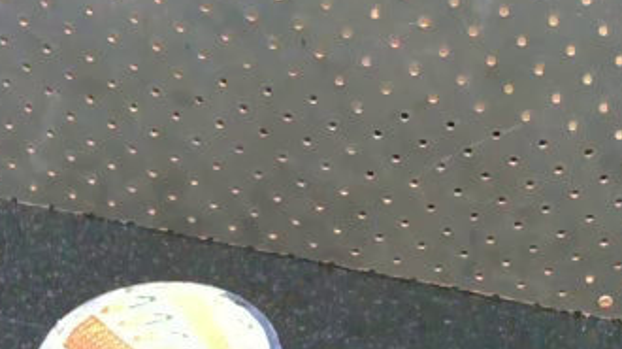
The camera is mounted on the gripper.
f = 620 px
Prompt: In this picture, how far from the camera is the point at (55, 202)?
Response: 403 millimetres.

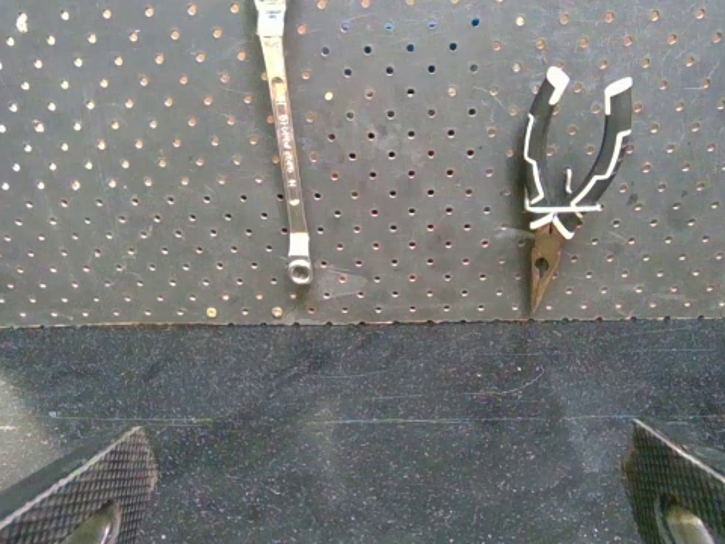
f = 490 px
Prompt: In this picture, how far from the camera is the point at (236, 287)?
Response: 374 millimetres.

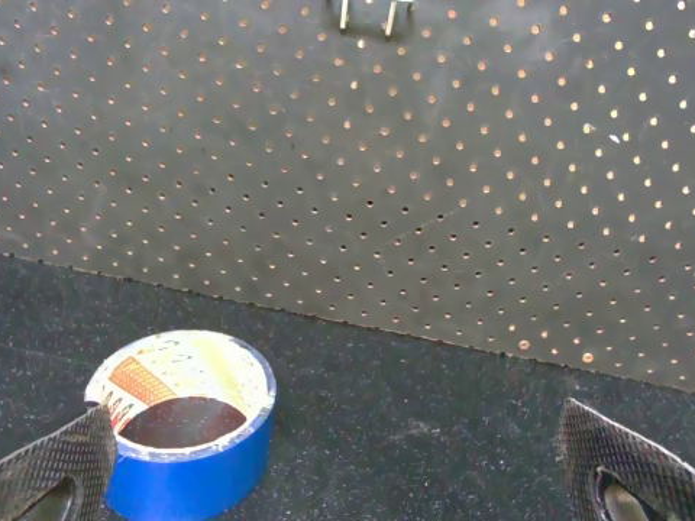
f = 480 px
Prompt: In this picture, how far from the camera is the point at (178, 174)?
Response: 346 millimetres.

